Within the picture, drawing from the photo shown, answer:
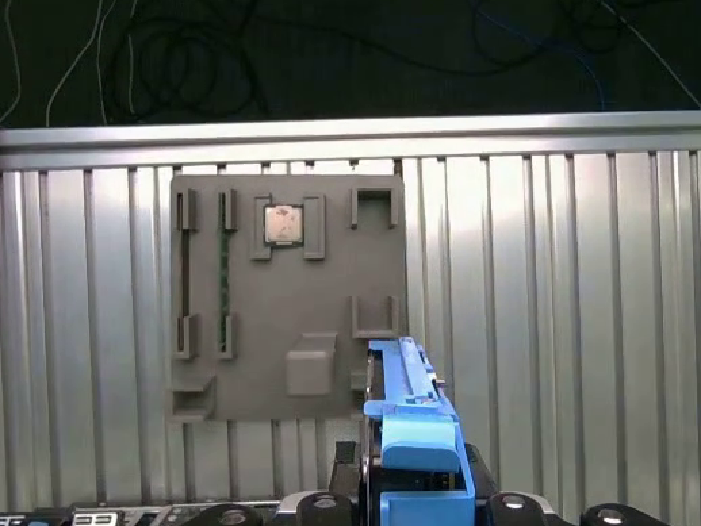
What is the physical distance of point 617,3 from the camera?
130.9cm

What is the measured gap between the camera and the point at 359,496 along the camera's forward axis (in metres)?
0.124

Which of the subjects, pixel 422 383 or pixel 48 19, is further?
pixel 48 19

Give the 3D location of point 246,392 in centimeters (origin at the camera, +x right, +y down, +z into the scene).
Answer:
(-9.2, 11.6, 48.2)

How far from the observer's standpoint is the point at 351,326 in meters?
0.478

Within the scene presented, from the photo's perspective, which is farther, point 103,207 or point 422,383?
point 103,207

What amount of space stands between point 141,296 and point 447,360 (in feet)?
0.931

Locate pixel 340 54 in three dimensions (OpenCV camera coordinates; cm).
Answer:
(-2.4, -51.8, 132.5)

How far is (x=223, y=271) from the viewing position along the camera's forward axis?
471mm

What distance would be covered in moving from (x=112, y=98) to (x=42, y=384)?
104.8cm

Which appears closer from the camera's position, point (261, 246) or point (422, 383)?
point (422, 383)

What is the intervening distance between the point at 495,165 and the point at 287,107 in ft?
3.084

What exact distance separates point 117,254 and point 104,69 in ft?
3.475

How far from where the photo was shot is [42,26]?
4.459 ft

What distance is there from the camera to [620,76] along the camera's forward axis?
4.316 ft

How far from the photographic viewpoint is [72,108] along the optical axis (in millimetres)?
1354

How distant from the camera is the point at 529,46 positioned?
131.8 cm

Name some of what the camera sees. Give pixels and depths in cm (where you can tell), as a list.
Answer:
- ribbed worktop [596, 336]: 48.6 cm
- grey fixture plate [286, 336]: 48.0 cm
- disk [405, 395]
